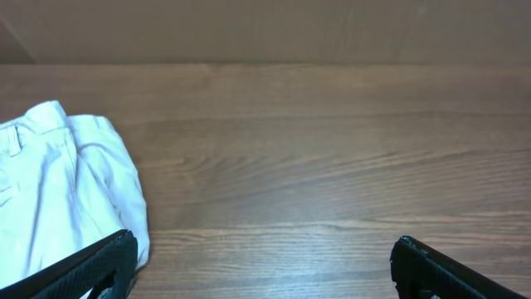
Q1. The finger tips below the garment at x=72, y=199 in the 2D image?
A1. Yes.

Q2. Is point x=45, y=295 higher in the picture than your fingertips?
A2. No.

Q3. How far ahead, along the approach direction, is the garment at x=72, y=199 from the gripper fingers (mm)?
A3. Roughly 187 mm ahead of the tips.

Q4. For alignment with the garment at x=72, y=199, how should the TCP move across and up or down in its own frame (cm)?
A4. Go 22.9 cm to the left and 11.9 cm down.

